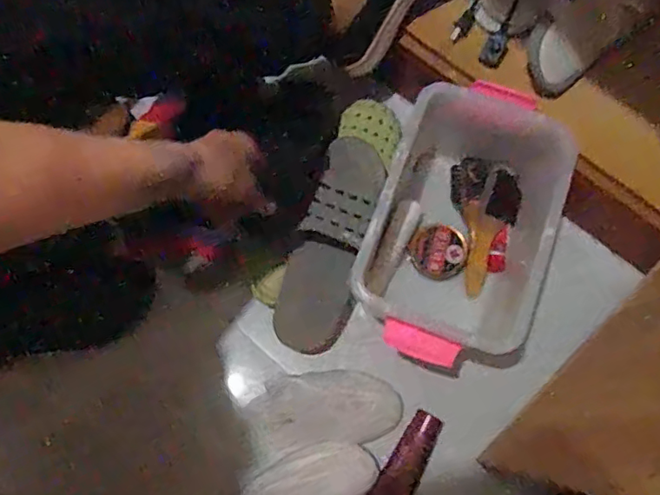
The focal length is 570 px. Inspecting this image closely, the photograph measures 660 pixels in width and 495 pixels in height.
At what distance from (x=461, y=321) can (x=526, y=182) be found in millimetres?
183

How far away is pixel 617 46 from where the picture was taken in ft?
2.023

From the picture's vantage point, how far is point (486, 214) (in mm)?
690

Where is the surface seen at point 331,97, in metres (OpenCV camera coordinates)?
(0.002, -0.178, 0.675)

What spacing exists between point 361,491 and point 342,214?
30.2 cm

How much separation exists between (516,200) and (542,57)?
0.539ft

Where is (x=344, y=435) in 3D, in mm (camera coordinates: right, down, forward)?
(16, 209, 630)

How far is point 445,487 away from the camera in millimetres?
609

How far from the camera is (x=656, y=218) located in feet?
2.025

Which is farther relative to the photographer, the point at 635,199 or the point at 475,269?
the point at 475,269

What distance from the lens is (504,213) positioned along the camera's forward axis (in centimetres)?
68.4

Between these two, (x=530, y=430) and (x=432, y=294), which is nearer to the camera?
(x=530, y=430)

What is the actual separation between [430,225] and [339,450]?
28.8cm

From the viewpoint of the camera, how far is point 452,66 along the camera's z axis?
0.670 meters

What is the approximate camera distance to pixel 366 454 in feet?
2.049

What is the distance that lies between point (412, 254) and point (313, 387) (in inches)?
8.14

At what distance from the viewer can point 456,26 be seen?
2.152ft

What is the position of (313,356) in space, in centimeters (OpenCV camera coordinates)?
(-2.0, 12.7, 65.9)

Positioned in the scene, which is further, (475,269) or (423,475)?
(475,269)

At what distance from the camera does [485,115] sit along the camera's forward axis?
0.668 metres

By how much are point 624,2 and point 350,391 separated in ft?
1.674
